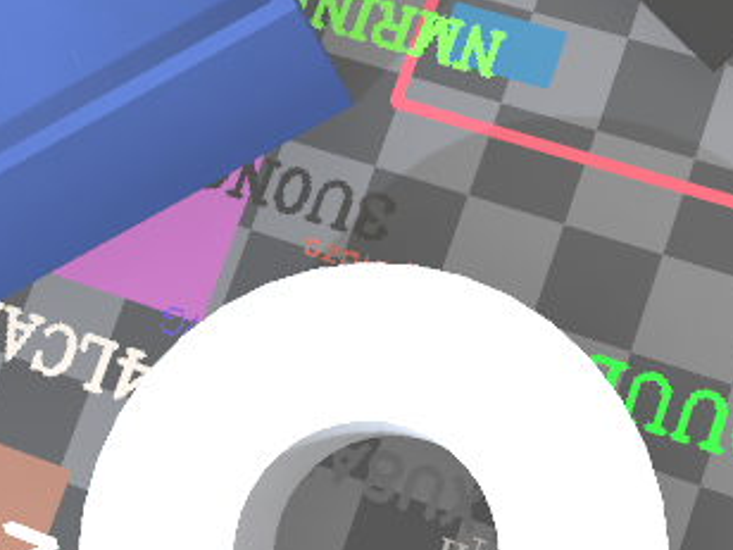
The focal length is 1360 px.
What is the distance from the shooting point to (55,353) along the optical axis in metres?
0.19

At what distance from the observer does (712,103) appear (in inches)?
7.16

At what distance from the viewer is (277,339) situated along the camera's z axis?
0.547ft

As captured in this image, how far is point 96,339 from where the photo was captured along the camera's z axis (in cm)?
19.2
